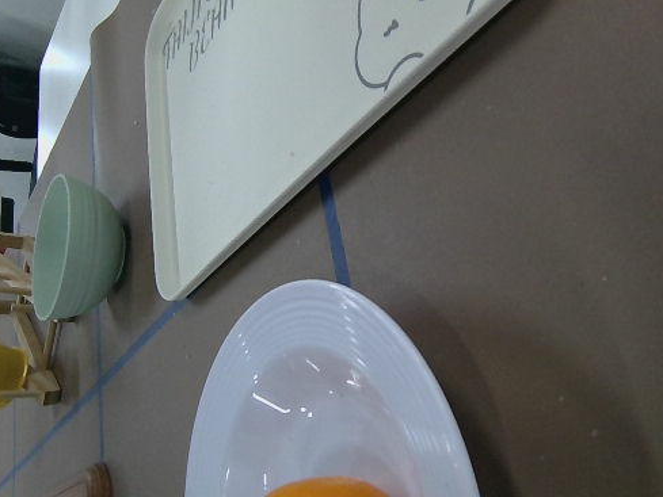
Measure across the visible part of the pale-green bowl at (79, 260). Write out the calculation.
Real span ≈ 11.5 cm
Opposite edges: (71, 315), (87, 186)
Span in pixels = √((87 - 71)² + (315 - 186)²) = 130 px
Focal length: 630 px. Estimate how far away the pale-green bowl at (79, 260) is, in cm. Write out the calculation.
Depth = focal length × real span / span in pixels = 630 × 11.5 / 130 = 55.7 cm
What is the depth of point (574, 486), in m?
0.204
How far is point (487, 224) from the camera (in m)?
0.244
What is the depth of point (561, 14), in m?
0.226
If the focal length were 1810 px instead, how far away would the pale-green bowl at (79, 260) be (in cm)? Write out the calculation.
Depth = focal length × real span / span in pixels = 1810 × 11.5 / 130 = 160.1 cm
